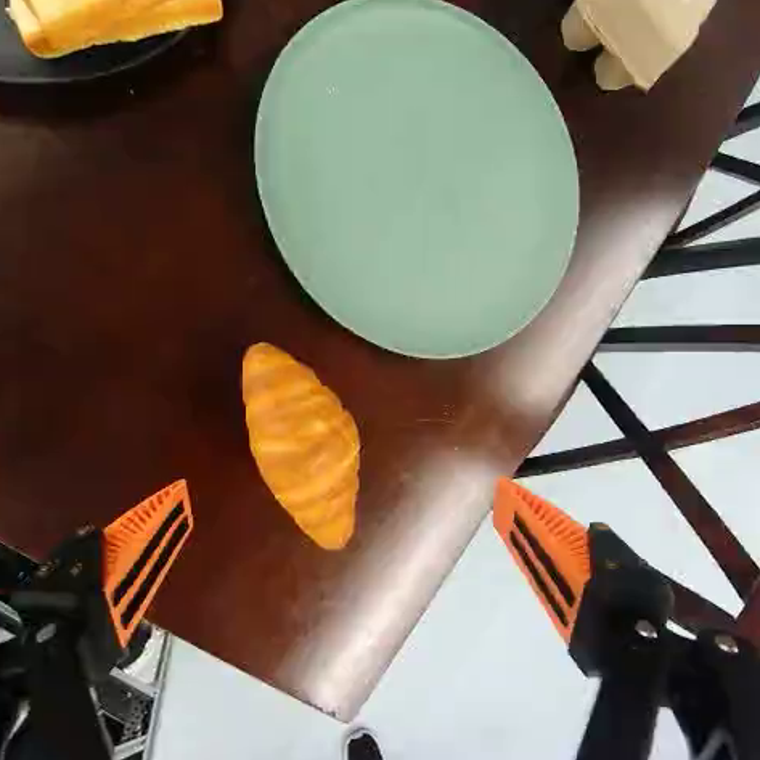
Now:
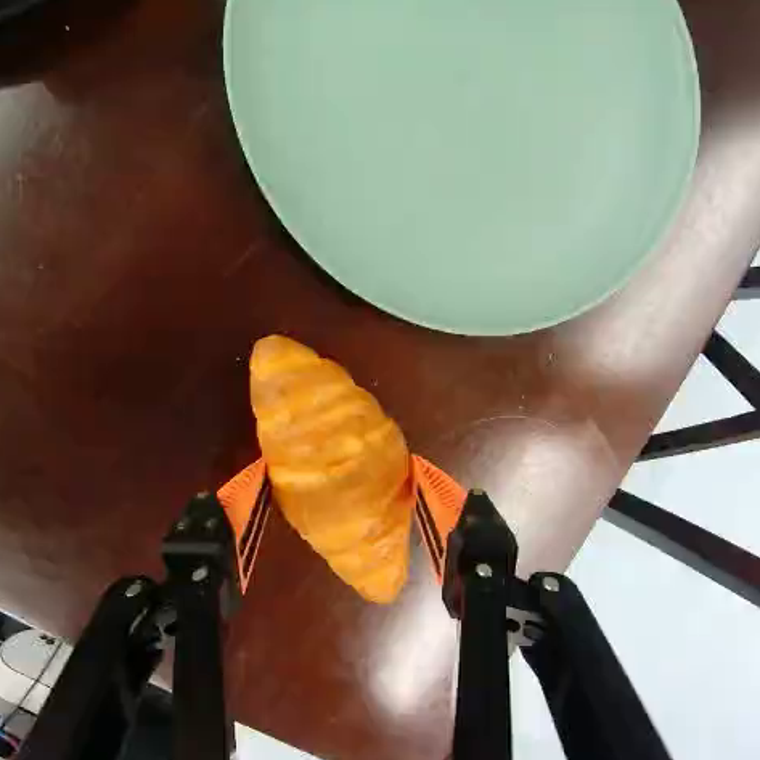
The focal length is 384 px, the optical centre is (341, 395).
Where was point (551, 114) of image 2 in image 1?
[479, 206]
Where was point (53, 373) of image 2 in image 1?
[88, 353]
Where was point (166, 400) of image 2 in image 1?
[178, 383]
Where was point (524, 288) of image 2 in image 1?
[452, 326]
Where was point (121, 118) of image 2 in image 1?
[166, 165]
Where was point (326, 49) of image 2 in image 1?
[326, 139]
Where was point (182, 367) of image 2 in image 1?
[193, 358]
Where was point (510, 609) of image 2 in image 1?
on the gripper
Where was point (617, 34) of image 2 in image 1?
[528, 156]
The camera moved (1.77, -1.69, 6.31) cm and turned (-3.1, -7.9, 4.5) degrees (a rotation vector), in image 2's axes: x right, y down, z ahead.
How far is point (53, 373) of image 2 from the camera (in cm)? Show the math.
Match in image 1: (88, 353)
Lens distortion: small
Corrected for the turn = (88, 353) rotated by (3.1, 7.9, -4.5) degrees = (154, 352)
Shift in x = 154 - 53 = 101 px
Pixels from centre = 154 - 341 = -187 px
Depth = (focal length * move right - pixels from centre * move ahead) / shift = (384 * 1.77 - (-187) * 6.31) / 101 = (679.68 - (-1179.97)) / 101 = 1859.65 / 101 = 18.4 cm
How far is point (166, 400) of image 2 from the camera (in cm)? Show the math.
Match in image 1: (178, 383)
Lens distortion: small
Corrected for the turn = (178, 383) rotated by (3.1, 7.9, -4.5) degrees = (236, 373)
Shift in x = 236 - 166 = 70 px
Pixels from centre = 236 - 341 = -105 px
Depth = (focal length * move right - pixels from centre * move ahead) / shift = (384 * 1.77 - (-105) * 6.31) / 70 = (679.68 - (-662.55)) / 70 = 1342.23 / 70 = 19.2 cm
